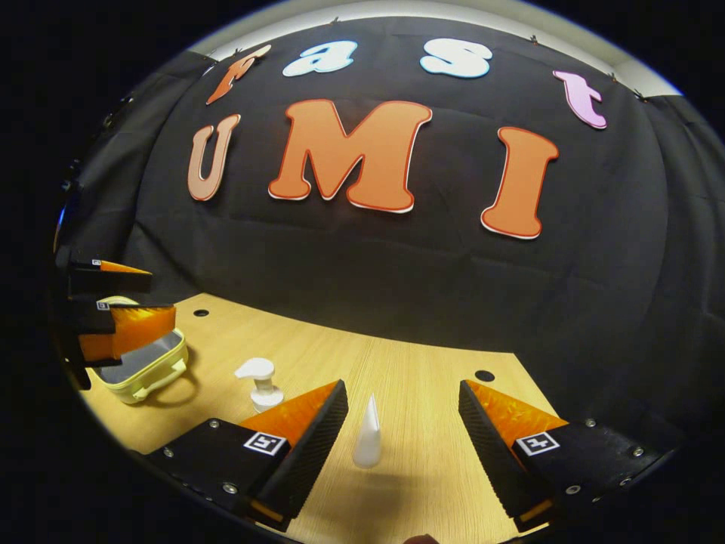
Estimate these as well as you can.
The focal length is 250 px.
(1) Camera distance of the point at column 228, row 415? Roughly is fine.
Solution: 11in
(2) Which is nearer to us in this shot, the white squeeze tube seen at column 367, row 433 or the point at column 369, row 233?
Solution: the white squeeze tube seen at column 367, row 433
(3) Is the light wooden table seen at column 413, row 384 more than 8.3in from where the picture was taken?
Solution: yes
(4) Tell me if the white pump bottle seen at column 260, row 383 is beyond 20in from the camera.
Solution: no
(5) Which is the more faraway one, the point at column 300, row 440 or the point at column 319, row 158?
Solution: the point at column 319, row 158
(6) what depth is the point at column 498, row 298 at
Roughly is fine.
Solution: 21in
